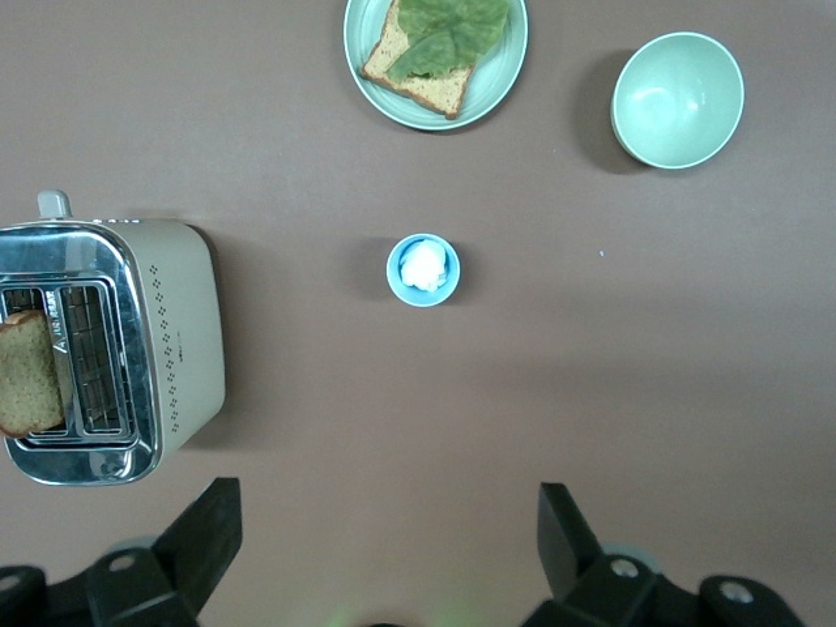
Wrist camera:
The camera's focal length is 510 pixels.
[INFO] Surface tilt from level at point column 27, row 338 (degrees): 67 degrees
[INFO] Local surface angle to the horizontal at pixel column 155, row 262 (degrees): 90 degrees
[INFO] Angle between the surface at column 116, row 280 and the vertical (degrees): 76 degrees
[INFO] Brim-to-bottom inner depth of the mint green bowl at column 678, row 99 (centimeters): 4.3 centimeters
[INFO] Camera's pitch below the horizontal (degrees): 80 degrees
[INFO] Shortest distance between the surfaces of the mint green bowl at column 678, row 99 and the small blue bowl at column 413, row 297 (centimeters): 21.1 centimeters
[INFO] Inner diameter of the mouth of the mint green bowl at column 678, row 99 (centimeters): 12.6 centimeters
